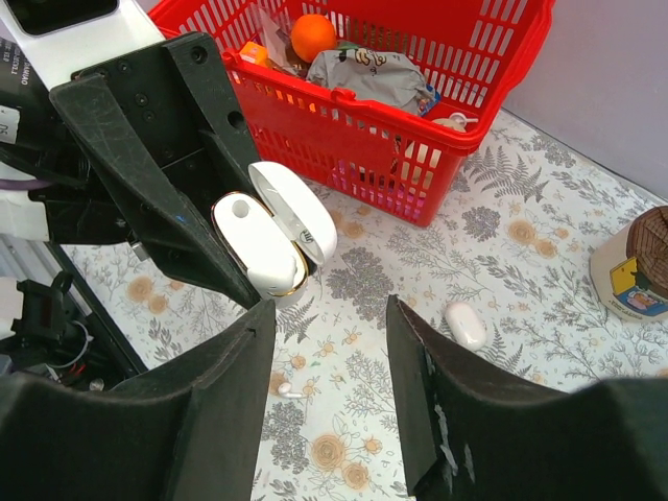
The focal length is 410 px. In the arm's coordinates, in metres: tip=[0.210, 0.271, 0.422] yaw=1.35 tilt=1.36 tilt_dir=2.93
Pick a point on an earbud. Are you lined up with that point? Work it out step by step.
Earbud: pixel (275, 279)
Where the gripper would land if lowered straight down: (359, 424)
Error right in the picture ≈ -0.023 m
Error up in the picture ≈ 0.015 m
Picture right, in the arm's axes = (cos(yaw), sin(yaw)) = (cos(1.35), sin(1.35)) = (0.219, 0.976)
Picture up, in the arm's axes = (-sin(yaw), cos(yaw)) = (-0.976, 0.219)
Move = error right · picture right + error up · picture up = -0.023 · (0.219, 0.976) + 0.015 · (-0.976, 0.219) = (-0.020, -0.019) m
Target = tip + move = (0.210, 0.271) + (-0.020, -0.019) = (0.190, 0.252) m
Distance to move = √((-0.020)² + (-0.019)²) = 0.028 m
Lined up (within 0.02 m)? 0.028 ≥ 0.02, so no
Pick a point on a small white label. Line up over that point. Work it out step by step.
Small white label: pixel (10, 117)
Where the gripper would land if lowered straight down: (359, 424)
Error right in the picture ≈ -0.178 m
Error up in the picture ≈ 0.119 m
Picture right, in the arm's axes = (cos(yaw), sin(yaw)) = (cos(1.35), sin(1.35)) = (0.219, 0.976)
Picture up, in the arm's axes = (-sin(yaw), cos(yaw)) = (-0.976, 0.219)
Move = error right · picture right + error up · picture up = -0.178 · (0.219, 0.976) + 0.119 · (-0.976, 0.219) = (-0.155, -0.148) m
Target = tip + move = (0.210, 0.271) + (-0.155, -0.148) = (0.055, 0.123) m
Distance to move = √((-0.155)² + (-0.148)²) = 0.214 m
Lined up to begin with (within 0.02 m)? 0.214 ≥ 0.02, so no
